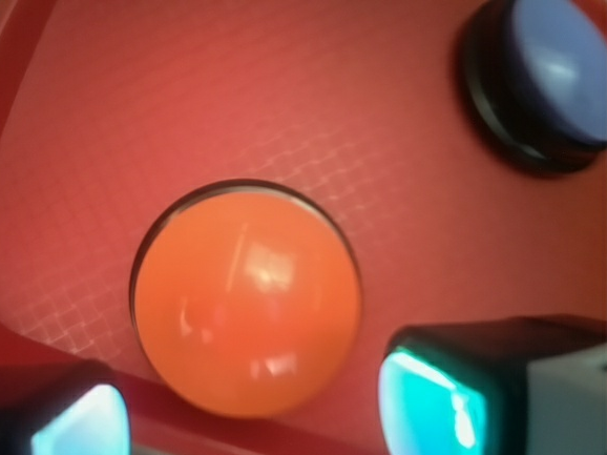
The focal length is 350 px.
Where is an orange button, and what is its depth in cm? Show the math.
Pixel: (248, 300)
Edges: (137, 330), (355, 268)
Span in pixels = sqrt((355 - 137)^2 + (330 - 268)^2) = 227 px
Real span: about 6.9 cm
Depth = focal length * real span / span in pixels = 350 * 6.9 / 227 = 10.6 cm
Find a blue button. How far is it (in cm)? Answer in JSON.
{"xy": [552, 75], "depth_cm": 11.9}
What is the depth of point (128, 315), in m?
0.138
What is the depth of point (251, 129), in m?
0.142
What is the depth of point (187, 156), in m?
0.141
